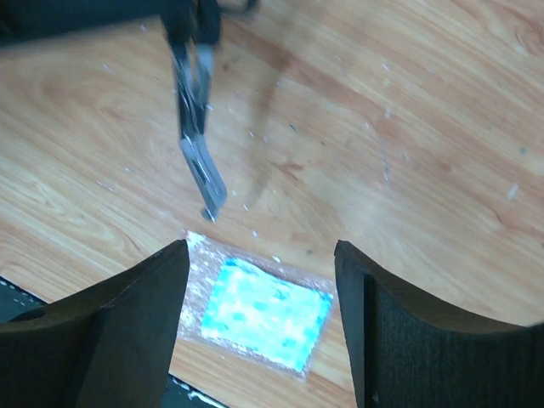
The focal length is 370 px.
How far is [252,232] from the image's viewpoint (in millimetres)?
281

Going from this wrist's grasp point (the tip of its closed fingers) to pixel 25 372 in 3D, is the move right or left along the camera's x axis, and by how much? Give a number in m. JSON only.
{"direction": "left", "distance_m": 0.032}

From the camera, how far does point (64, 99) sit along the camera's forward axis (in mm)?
274

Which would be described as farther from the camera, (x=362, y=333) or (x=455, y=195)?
(x=455, y=195)

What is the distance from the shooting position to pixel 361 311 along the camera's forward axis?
0.103 m

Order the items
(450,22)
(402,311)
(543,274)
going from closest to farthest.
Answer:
(402,311) → (450,22) → (543,274)

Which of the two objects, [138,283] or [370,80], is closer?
[138,283]

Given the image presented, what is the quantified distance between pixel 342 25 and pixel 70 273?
0.284 m

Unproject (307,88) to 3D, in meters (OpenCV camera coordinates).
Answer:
(0.025, -0.081, 0.256)

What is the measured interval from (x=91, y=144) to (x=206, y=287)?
14.1 cm

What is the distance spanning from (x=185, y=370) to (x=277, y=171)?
18.6 cm

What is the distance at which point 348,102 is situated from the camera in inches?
10.07

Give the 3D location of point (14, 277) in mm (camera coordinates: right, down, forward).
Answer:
(-216, 62, 307)

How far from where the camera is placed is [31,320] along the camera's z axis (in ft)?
0.233

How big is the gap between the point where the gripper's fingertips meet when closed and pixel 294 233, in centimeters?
13.0

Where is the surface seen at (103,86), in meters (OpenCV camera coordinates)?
(-0.125, -0.087, 0.270)

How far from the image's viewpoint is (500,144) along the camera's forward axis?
25.2 centimetres

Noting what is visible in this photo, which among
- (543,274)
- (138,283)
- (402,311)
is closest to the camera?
(402,311)

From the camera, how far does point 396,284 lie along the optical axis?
0.097 meters

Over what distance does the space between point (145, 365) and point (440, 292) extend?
0.788 feet

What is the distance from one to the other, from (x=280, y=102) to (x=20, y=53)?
19.7 centimetres

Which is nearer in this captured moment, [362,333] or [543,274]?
[362,333]

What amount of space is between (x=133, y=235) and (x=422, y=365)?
0.870 ft

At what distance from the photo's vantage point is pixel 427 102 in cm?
25.1

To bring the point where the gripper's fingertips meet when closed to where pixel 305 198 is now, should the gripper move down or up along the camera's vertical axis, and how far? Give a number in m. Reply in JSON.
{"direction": "up", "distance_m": 0.023}

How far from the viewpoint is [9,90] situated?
27.7 centimetres

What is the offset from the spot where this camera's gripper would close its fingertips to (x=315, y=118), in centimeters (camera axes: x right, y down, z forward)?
(3.6, -7.9, 11.1)
